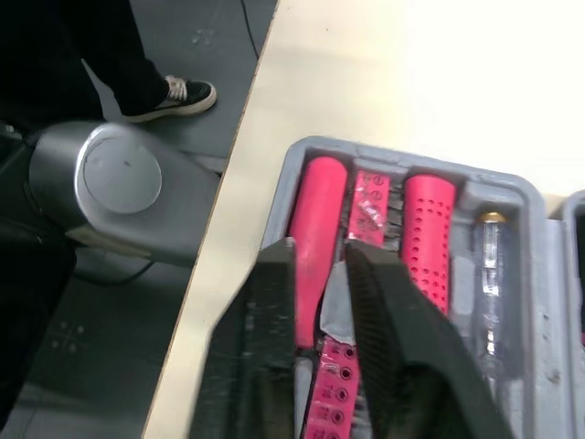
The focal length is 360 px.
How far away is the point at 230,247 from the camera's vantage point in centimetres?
16.8

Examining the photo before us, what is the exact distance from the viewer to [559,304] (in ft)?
0.470

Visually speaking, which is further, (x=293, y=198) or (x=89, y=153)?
(x=89, y=153)

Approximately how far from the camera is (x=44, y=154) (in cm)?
24.2

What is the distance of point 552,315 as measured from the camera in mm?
141

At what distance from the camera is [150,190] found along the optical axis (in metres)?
0.266

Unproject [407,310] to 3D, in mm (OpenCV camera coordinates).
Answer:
(21, 16, 65)

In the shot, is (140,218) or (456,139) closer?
(456,139)

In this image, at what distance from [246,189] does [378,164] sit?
0.214 feet

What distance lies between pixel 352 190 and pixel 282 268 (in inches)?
3.89

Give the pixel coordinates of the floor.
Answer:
[111,366]

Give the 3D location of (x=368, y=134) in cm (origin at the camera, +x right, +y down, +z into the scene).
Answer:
(3.9, -4.5, 18.6)

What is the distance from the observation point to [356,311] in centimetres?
8.6

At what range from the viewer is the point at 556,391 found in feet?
0.429

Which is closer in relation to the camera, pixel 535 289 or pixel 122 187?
pixel 535 289

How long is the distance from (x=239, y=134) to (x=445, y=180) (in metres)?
0.105

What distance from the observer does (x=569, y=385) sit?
0.133 m

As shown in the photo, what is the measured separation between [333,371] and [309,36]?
0.185 m
